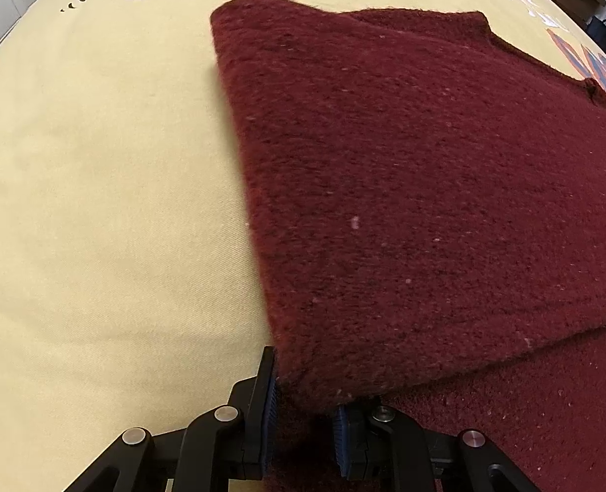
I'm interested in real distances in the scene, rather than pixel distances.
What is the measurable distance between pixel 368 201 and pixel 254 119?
0.05 meters

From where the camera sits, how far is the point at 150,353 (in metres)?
0.09

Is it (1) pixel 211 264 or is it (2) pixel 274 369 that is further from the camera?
(1) pixel 211 264

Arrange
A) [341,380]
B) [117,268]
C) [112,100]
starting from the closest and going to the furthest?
[341,380] < [117,268] < [112,100]

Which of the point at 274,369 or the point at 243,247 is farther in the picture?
the point at 243,247

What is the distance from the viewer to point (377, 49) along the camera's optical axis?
0.386 ft

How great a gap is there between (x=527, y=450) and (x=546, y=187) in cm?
12.5

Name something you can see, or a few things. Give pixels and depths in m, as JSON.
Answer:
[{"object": "dark red knitted sweater", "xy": [447, 200], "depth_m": 0.103}, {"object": "bench", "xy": [67, 220], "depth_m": 0.108}]

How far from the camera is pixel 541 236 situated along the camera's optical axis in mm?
108

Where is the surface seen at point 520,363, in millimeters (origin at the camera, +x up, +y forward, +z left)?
(-46, 95, -90)

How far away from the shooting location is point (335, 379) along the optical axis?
0.08 m

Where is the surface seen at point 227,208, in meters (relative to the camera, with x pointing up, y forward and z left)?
(0.014, 0.111, 0.028)

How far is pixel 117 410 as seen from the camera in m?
0.09

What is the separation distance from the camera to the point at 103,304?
0.320 feet

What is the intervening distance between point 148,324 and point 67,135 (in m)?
0.12

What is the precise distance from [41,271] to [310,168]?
125mm

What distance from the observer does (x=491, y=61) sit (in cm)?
13.8

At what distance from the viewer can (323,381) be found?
0.08 metres
